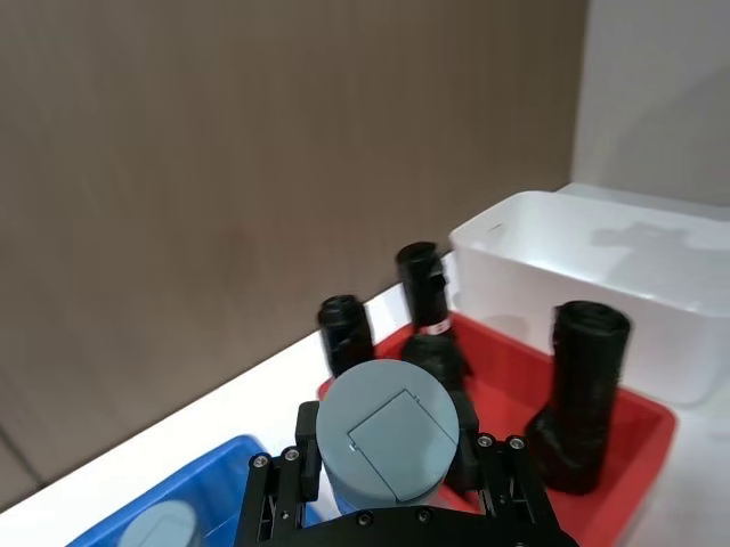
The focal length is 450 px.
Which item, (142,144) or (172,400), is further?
(172,400)

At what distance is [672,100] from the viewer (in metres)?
0.754

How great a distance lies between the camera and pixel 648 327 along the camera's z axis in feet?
1.317

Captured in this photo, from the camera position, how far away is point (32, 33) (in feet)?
1.078

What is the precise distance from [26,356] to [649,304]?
1.783 ft

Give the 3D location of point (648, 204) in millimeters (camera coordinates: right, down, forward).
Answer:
(518, -116, 820)

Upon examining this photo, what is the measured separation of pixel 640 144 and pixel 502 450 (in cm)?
85.3

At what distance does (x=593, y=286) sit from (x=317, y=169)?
1.051 feet

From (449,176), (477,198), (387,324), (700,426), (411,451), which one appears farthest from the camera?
(477,198)

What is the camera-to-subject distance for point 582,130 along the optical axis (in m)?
0.884

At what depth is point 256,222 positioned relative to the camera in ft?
1.630

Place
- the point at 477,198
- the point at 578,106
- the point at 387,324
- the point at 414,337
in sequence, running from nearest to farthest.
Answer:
the point at 414,337 → the point at 387,324 → the point at 477,198 → the point at 578,106

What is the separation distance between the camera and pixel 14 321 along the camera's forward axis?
373 mm

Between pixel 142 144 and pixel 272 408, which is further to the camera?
pixel 272 408

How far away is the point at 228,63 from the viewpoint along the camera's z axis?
0.426 m

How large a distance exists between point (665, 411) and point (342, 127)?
1.393 feet

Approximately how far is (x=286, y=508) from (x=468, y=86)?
0.641 m

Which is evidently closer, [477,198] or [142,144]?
[142,144]

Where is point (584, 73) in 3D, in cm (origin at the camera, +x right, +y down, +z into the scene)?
(41.1, -36.7, 84.2)

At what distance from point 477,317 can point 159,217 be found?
1.223 feet

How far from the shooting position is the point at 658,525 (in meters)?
0.341

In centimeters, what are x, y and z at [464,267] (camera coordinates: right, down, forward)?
(11.5, 0.0, 52.8)

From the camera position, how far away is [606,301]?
1.357 ft
